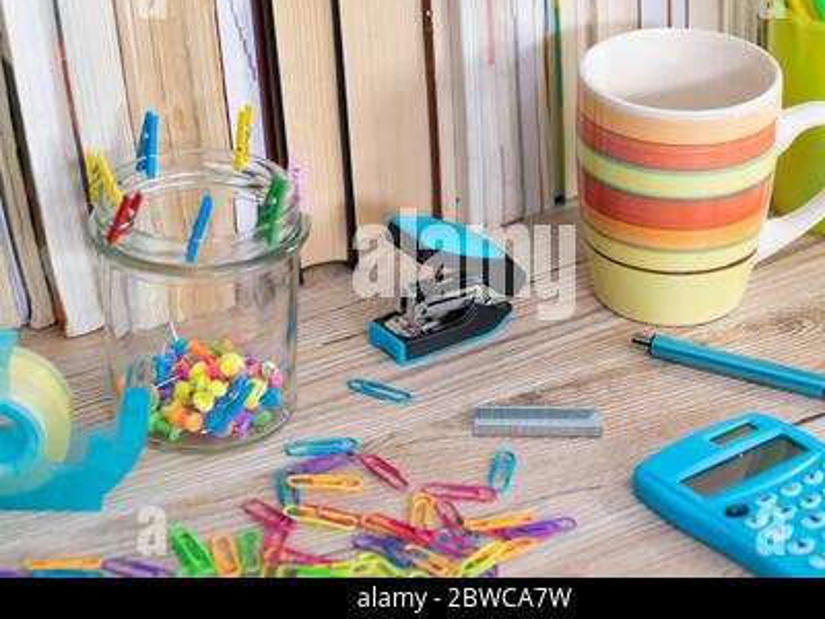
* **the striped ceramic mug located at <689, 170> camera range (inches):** 31
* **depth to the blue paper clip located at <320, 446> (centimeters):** 76
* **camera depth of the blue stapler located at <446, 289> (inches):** 32
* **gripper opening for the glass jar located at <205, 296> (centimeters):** 7
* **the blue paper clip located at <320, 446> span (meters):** 0.03
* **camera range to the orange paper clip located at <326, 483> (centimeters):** 74
